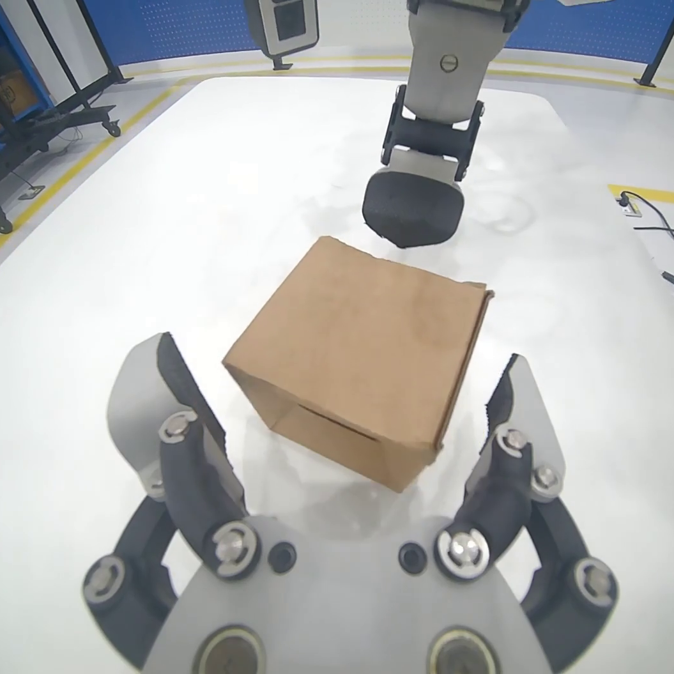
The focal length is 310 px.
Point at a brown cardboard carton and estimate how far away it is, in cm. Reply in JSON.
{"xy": [352, 361], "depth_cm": 10.8}
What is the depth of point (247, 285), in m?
0.242
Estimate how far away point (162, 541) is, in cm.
7.6
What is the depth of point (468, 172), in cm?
33.7
